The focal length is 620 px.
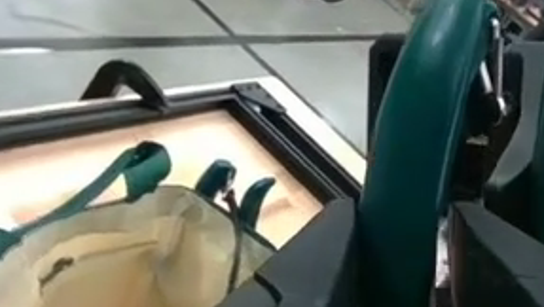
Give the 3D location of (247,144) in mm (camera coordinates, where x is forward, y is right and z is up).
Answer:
(735, -27, 11)

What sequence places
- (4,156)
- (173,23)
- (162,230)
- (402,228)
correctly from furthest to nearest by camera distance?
1. (173,23)
2. (4,156)
3. (162,230)
4. (402,228)

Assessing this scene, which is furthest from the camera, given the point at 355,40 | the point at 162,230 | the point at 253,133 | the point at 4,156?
the point at 355,40

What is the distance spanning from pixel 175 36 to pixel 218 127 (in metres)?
2.261

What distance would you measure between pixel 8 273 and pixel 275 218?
40.7 centimetres

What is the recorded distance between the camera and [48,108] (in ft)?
1.905

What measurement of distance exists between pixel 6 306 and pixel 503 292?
9.64 inches

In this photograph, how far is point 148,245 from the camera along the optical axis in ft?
1.189

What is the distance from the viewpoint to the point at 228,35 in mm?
3205

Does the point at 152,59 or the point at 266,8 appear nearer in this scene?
the point at 152,59

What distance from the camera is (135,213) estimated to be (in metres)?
0.342

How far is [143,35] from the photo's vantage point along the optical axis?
2.750 m

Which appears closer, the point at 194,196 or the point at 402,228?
the point at 402,228

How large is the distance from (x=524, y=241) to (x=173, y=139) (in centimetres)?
59.5

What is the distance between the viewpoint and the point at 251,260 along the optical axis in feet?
1.137

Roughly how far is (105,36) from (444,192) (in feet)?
8.591

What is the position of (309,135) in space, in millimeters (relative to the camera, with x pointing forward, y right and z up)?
(798, 51, 24)

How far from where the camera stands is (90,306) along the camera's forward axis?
35.2 centimetres

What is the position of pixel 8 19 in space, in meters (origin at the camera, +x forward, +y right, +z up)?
(2.313, -0.938, 0.485)

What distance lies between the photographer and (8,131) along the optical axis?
0.522m

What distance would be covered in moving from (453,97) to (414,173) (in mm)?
14

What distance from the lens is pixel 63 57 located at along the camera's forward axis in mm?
2327

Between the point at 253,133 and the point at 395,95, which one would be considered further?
the point at 253,133
